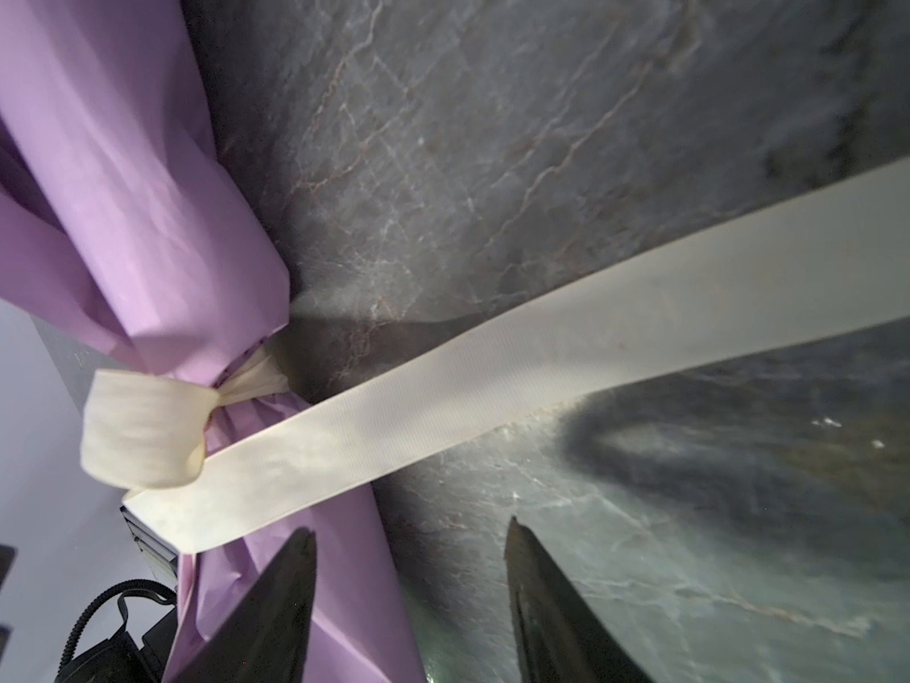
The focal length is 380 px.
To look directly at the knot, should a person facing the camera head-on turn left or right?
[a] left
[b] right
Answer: [b] right
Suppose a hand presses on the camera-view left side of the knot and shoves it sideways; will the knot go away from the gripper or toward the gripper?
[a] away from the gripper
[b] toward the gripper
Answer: [b] toward the gripper
